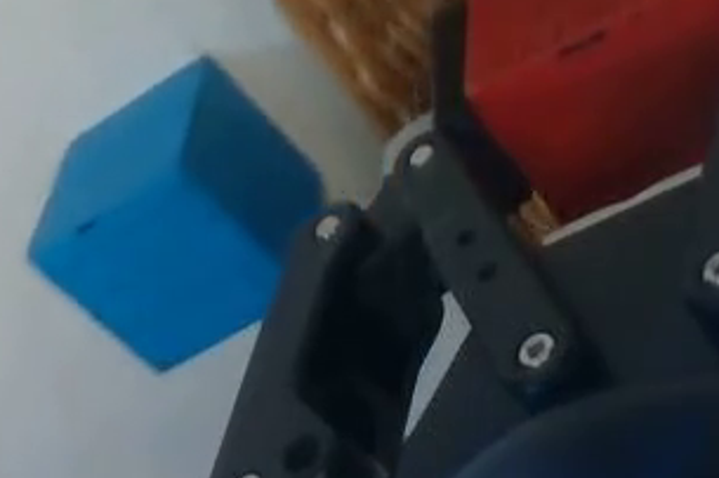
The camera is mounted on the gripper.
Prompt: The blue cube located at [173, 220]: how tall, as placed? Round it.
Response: About 0.05 metres

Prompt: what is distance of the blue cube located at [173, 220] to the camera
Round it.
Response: About 0.34 metres

